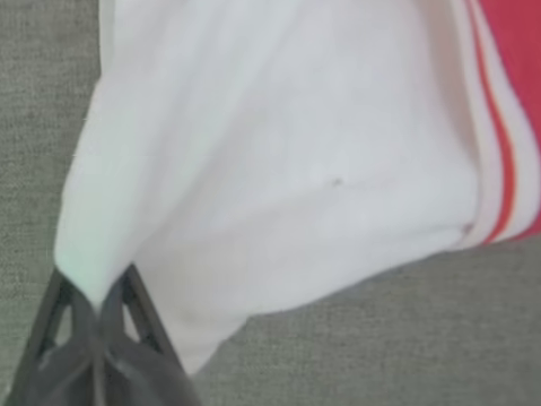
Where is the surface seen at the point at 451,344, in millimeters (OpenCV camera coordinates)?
(49, 40, 178)

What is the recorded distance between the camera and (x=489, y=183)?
14.5cm

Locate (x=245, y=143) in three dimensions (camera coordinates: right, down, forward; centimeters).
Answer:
(-0.6, -1.3, 12.8)

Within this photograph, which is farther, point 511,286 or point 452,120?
point 511,286

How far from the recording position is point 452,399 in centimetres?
18.1

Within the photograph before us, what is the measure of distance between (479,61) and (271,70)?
0.156 ft

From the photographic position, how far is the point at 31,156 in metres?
0.138

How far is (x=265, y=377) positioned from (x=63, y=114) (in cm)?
9.3

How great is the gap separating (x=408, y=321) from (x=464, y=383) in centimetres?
2.6

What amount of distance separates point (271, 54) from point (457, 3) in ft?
0.147

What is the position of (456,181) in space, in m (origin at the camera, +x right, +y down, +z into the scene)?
(0.041, -0.005, 0.145)

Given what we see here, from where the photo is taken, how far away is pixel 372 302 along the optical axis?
0.170 m

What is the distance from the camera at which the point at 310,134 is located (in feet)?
0.433

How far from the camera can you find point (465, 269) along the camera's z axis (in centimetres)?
17.5

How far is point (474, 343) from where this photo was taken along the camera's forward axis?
0.180 m

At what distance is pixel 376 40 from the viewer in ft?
0.457

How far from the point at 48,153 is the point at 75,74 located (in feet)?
0.074

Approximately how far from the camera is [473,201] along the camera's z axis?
147 mm

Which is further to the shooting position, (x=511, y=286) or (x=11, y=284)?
(x=511, y=286)

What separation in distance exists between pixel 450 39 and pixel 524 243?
6.6 centimetres
